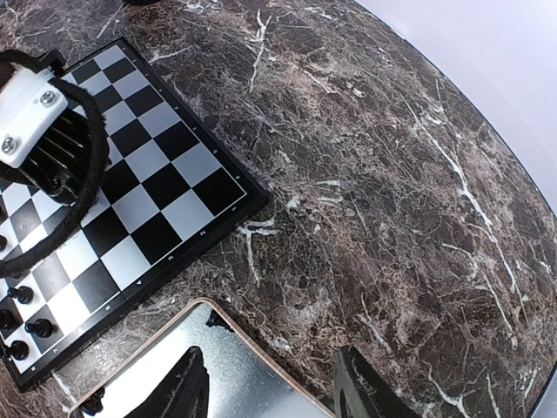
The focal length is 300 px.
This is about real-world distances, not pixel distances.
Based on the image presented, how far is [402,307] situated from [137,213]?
0.795ft

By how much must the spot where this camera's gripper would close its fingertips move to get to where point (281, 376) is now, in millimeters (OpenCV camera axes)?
(8, 79, 116)

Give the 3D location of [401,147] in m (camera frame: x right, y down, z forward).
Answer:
(0.144, -0.068, 0.303)

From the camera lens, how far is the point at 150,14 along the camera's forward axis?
33.9cm

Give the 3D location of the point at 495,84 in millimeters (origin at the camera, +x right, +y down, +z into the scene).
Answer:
(331, -183, 325)

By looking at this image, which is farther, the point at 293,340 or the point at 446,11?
the point at 446,11

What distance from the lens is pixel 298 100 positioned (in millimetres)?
306

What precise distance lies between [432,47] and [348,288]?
397 millimetres

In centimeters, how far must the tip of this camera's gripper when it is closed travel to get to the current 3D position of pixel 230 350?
13.6

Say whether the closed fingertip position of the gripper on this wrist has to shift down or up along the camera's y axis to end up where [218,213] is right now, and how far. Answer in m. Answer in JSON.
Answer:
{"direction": "up", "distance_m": 0.049}

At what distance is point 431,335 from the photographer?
0.23 m

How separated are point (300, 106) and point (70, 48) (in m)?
0.33

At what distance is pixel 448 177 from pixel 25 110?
1.211 ft

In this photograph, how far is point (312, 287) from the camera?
24.0 cm

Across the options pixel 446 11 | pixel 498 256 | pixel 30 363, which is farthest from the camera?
pixel 446 11

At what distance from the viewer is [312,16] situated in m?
0.37

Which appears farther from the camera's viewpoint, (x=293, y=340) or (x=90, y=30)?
(x=90, y=30)

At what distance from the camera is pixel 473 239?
0.902 feet

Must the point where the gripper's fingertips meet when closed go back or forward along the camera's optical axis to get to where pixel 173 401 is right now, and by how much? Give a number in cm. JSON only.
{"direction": "back", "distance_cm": 3.2}

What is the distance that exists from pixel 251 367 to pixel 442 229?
228 millimetres

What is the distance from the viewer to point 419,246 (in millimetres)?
264

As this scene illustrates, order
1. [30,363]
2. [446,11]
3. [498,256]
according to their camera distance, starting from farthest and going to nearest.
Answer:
[446,11] > [498,256] > [30,363]

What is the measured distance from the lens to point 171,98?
0.880 ft

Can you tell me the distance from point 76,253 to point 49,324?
0.212ft

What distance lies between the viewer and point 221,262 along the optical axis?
23.8 centimetres

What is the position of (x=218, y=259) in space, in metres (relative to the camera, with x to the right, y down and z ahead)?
(-0.043, 0.040, 0.239)

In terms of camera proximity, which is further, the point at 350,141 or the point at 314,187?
the point at 350,141
